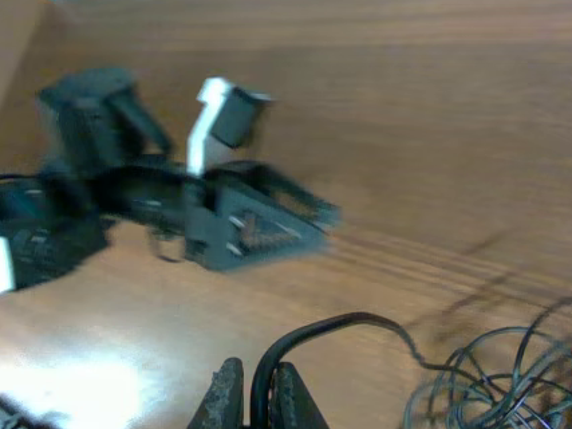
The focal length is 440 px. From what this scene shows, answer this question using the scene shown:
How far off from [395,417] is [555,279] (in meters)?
0.18

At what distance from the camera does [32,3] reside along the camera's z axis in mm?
928

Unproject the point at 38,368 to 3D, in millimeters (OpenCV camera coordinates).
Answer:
(-356, 220, 600)

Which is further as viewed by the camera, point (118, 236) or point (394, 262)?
point (118, 236)

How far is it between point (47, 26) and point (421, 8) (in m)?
0.80

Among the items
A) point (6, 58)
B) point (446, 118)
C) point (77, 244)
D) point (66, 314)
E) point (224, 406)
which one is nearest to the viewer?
point (224, 406)

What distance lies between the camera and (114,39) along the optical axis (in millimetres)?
796

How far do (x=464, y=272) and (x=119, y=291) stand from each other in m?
0.43

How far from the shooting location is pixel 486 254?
1.351ft

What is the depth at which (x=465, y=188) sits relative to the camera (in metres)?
0.44

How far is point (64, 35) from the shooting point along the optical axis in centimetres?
87.9

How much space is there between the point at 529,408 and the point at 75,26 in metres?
0.98

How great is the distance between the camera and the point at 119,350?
55.0 centimetres

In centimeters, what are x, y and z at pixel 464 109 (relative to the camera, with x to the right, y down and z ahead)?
(18.8, -11.1, 47.0)

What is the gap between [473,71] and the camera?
1.575ft

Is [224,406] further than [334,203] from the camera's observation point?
No

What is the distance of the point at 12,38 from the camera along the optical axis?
906mm

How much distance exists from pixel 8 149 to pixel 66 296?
38.7cm

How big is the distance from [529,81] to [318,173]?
0.774 feet

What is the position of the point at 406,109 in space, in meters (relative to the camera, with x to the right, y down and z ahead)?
(0.135, -0.118, 0.499)

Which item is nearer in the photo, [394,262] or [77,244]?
[77,244]

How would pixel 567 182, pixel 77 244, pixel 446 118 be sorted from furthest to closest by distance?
pixel 446 118 > pixel 567 182 > pixel 77 244

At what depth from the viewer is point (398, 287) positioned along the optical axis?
17.11 inches
